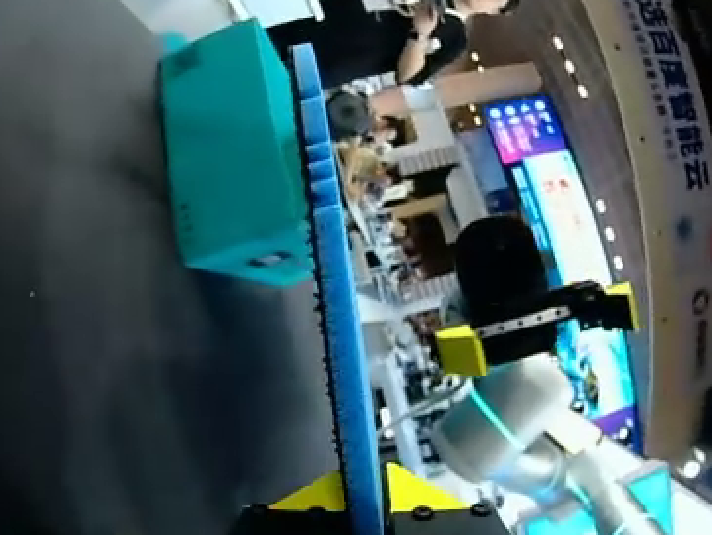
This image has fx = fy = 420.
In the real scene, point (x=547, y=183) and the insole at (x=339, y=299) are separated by 7.36 m, point to point.
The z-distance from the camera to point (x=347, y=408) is 0.08 m.
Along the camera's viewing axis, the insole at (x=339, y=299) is 0.08 m out.
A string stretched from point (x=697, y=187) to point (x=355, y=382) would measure 6.61 m.
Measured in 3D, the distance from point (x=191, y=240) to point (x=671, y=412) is 6.66 m.
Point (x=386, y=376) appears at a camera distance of 2.13 m.
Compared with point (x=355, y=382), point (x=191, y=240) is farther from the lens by 0.35 m.
